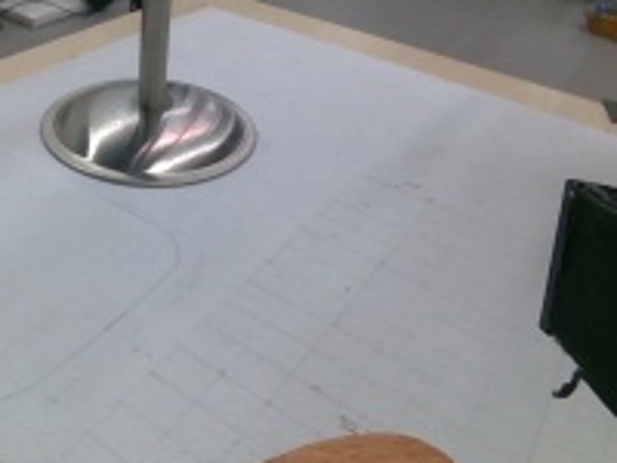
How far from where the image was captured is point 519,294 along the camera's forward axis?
1.248ft

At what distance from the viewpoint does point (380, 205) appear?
426 mm

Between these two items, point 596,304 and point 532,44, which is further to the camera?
point 532,44

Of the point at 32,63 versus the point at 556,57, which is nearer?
the point at 32,63

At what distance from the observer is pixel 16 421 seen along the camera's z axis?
0.256 metres

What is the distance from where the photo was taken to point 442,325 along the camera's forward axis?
35.0 centimetres

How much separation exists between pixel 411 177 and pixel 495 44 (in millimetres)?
2319

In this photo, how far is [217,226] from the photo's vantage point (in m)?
0.379

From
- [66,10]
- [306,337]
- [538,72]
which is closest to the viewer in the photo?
[306,337]

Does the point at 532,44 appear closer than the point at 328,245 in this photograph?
No

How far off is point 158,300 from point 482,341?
0.514 ft

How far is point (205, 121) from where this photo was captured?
459 millimetres

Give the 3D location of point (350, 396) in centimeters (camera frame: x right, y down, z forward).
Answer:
(1.6, 7.0, 30.2)

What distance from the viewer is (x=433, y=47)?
2470 millimetres

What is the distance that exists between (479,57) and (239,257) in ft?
7.462

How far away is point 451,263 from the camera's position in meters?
0.391

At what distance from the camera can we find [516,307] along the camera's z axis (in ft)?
1.216

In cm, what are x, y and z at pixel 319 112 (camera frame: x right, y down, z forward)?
(0.7, -9.1, 51.3)

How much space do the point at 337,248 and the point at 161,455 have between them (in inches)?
6.42

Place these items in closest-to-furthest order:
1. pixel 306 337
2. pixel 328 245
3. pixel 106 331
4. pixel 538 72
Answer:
pixel 106 331 → pixel 306 337 → pixel 328 245 → pixel 538 72

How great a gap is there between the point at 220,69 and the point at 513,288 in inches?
11.70

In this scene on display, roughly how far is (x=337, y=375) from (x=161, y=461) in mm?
89

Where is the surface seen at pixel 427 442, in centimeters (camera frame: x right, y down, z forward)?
(4.4, 8.2, 28.3)
